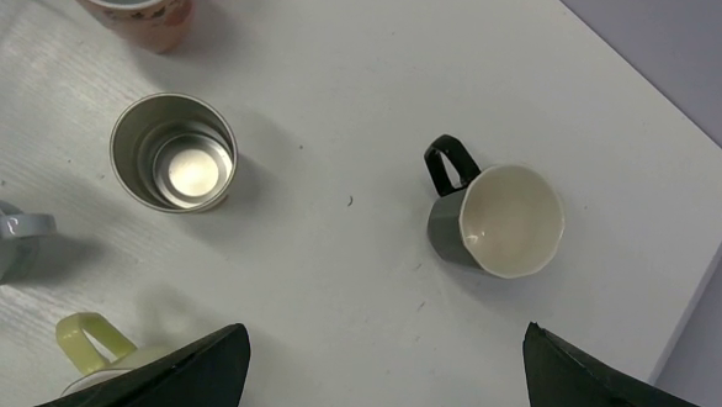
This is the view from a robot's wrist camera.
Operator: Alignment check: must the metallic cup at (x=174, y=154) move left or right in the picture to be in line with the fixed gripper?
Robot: right
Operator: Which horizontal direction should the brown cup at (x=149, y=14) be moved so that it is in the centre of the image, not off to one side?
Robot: right
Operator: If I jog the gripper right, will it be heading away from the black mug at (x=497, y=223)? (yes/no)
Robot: no
